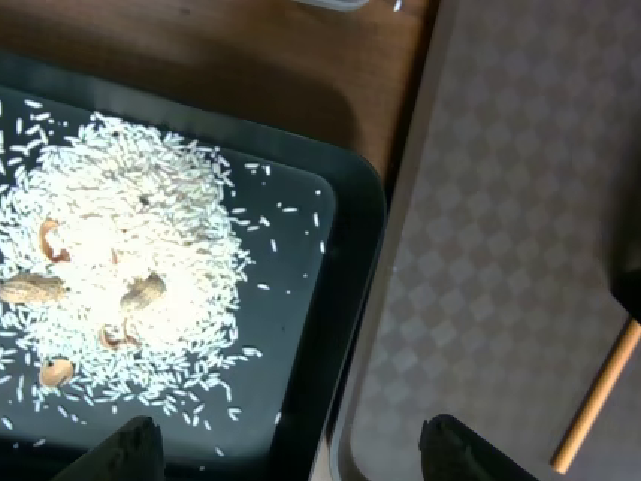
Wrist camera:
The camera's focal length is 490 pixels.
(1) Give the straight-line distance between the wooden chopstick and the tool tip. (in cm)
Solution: around 26.7 cm
